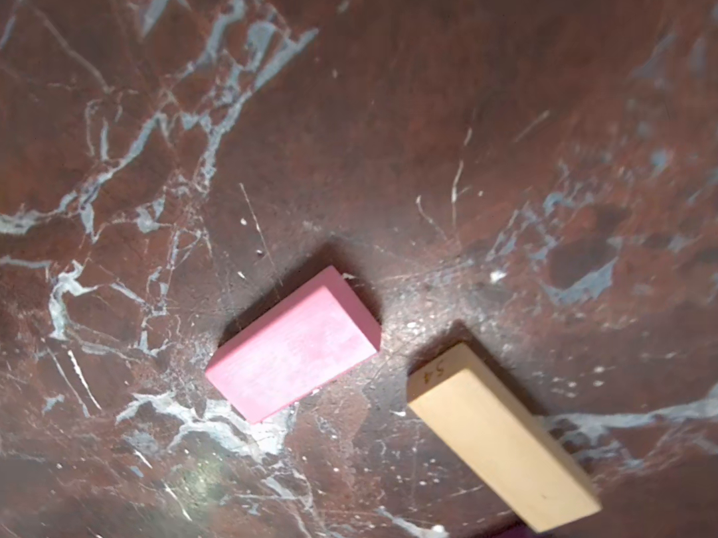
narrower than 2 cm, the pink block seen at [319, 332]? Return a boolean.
False
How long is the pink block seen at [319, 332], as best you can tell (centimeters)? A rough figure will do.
6
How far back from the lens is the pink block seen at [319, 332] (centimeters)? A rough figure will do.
15
